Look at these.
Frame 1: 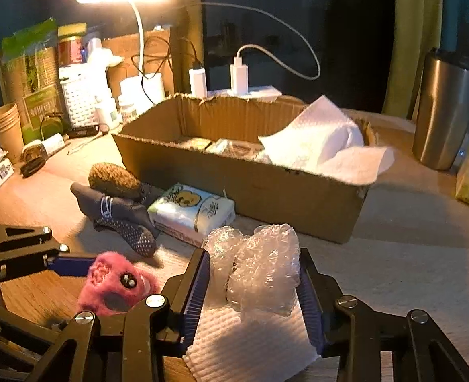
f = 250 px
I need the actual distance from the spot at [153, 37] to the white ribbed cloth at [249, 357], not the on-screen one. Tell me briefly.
Approximately 539 millimetres.
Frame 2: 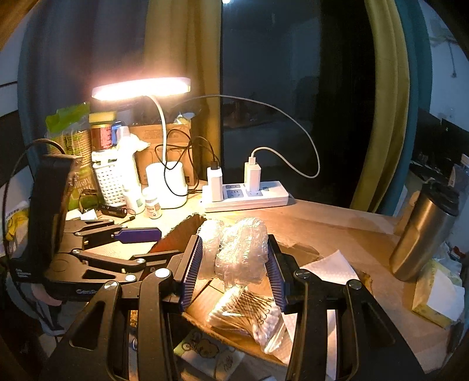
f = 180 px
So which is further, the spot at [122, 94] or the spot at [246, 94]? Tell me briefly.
The spot at [246, 94], by depth.
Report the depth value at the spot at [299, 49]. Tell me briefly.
Estimated at 464 millimetres.
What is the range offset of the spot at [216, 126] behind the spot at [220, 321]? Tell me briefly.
315 millimetres more distance.
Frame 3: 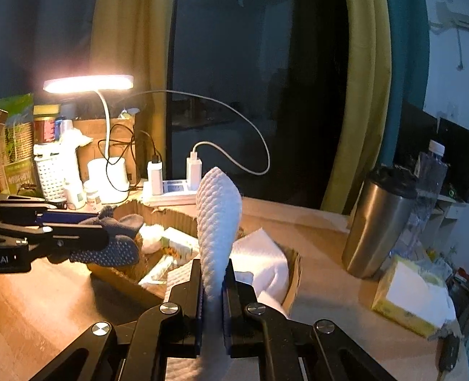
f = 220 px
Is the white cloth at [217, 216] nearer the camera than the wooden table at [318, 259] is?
yes
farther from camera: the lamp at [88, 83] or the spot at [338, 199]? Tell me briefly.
The spot at [338, 199] is the more distant one.
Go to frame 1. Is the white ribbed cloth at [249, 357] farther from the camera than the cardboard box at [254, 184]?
no
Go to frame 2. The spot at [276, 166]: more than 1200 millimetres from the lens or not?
no
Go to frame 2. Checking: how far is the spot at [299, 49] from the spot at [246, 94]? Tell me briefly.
My estimate is 282 millimetres.
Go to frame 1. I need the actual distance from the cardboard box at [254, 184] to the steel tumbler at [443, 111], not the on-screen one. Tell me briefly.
About 269 millimetres apart.
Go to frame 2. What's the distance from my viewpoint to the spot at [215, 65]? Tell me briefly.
Its depth is about 387 millimetres.
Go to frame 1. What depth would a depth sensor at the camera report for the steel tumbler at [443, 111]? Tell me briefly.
About 220 millimetres.
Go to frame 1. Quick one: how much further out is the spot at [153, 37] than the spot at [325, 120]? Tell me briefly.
About 174 millimetres further away.
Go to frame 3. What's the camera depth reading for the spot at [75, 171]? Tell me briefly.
The depth is 387 millimetres.
